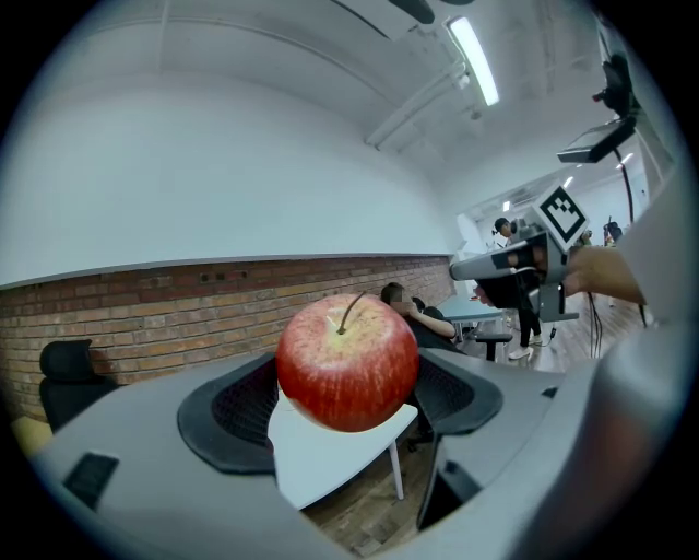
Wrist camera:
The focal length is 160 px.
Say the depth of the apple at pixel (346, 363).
60 mm
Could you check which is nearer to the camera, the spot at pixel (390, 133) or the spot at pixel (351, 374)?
the spot at pixel (351, 374)
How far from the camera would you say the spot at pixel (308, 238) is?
854 mm
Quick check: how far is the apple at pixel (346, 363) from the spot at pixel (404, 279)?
1627 mm
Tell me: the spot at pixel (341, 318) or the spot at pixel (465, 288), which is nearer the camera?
the spot at pixel (341, 318)
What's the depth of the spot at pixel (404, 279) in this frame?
1587 mm
